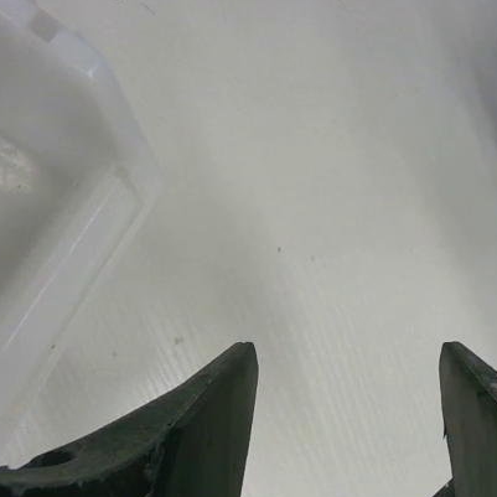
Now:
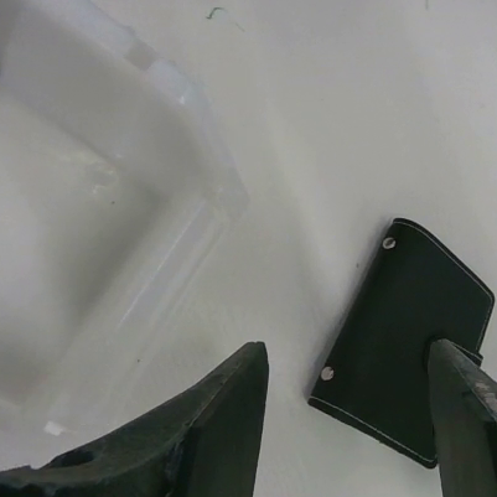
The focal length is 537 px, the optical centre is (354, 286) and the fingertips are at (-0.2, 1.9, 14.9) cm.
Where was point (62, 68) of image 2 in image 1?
out of view
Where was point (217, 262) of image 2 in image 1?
[135, 246]
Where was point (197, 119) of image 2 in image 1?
[106, 93]
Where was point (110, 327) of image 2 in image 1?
[20, 310]
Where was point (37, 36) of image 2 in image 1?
out of view
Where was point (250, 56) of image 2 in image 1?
[162, 39]
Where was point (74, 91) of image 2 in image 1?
out of view
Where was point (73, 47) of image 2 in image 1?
out of view
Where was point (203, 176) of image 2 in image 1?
[115, 154]
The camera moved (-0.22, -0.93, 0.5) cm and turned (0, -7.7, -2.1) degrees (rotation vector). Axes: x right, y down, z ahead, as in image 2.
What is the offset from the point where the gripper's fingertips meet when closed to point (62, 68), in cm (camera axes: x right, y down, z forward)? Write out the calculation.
Same point in image 1: out of view, so can't triangulate
Depth: about 16.5 cm
Right of the camera: about -9.1 cm
Down from the camera: about -6.8 cm
Offset = (right, down, depth) - fingertips = (-9.1, -6.8, 16.5) - (-0.2, 1.9, 14.9) = (-8.9, -8.7, 1.6) cm
Is that point where the fingertips would close? no
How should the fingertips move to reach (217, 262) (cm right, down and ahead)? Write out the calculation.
Same point in image 1: (135, 246)
Lens distortion: small
Corrected for the turn = (135, 246) rotated by (0, 7.7, 2.1) degrees = (217, 241)
Disparity in y = 241 - 262 = -21 px
Pixels from centre = 241 - 286 = -45 px
Depth = (focal length * move down - pixels from centre * move ahead) / disparity = (537 * (-0.93) - (-45) * 0.5) / (-21) = (-499.41 - (-22.5)) / (-21) = -476.91 / (-21) = 22.7 cm
Right of the camera = (x - centre x) * depth / focal length = (217 - 354) * 22.7 / 537 = -5.8 cm
Down from the camera = (y - centre y) * depth / focal length = (262 - 286) * 22.7 / 537 = -1.0 cm
Offset = (right, down, depth) - fingertips = (-5.8, -1.0, 22.7) - (-0.2, 1.9, 14.9) = (-5.6, -2.9, 7.8) cm
Is that point where the fingertips would close? no
